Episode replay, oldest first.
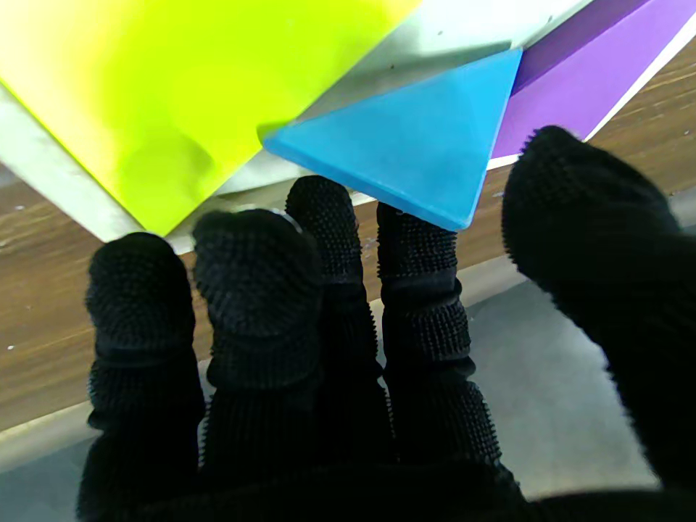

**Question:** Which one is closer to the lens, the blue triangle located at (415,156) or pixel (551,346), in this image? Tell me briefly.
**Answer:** Going with the blue triangle located at (415,156).

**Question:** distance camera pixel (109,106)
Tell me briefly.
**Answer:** 6.1 cm from the camera.

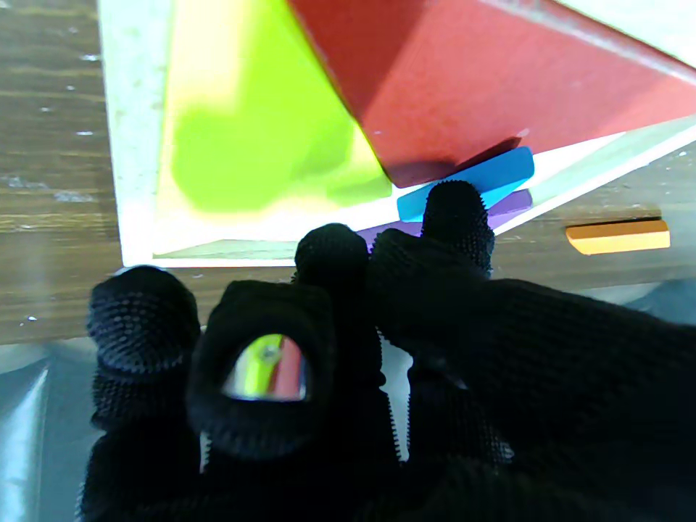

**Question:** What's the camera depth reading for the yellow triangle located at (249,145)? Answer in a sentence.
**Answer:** I'd estimate 9.5 cm.

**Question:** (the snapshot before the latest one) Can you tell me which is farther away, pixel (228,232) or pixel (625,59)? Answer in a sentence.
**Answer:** Pixel (625,59) sits farther back.

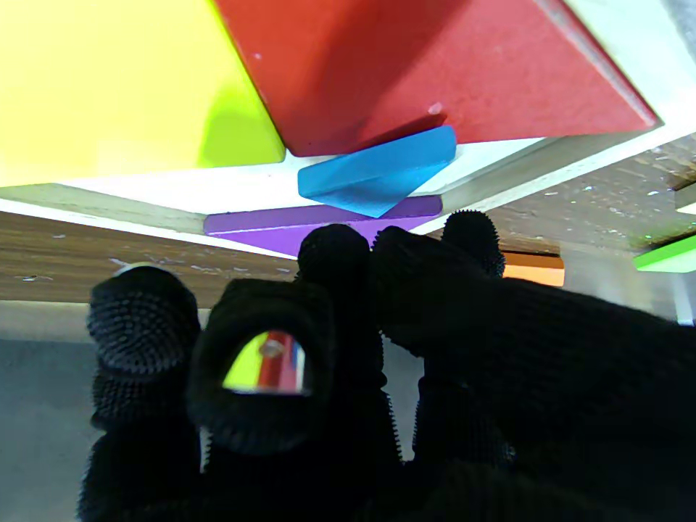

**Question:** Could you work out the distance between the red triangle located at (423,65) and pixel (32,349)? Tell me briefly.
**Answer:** Estimated: 38.7 cm.

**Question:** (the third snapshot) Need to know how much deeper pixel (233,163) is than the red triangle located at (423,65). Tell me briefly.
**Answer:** Around 2.8 cm, I think.

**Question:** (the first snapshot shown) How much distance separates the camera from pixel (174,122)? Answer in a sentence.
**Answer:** That's 6.9 cm.

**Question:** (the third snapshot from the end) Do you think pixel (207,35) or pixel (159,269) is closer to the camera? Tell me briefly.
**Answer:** Should be pixel (207,35).

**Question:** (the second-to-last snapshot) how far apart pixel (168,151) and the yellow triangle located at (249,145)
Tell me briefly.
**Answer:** About 1.9 cm.

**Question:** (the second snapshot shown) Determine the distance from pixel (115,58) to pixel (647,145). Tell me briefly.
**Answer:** Just about 15.1 cm.

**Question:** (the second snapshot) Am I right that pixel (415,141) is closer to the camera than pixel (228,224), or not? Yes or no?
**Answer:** yes

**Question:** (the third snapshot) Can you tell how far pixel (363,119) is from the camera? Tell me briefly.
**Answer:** 9.1 cm, roughly.

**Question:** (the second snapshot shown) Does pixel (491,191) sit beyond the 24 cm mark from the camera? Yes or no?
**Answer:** no

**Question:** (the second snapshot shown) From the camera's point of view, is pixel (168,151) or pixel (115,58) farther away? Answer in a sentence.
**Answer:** It would be pixel (168,151).

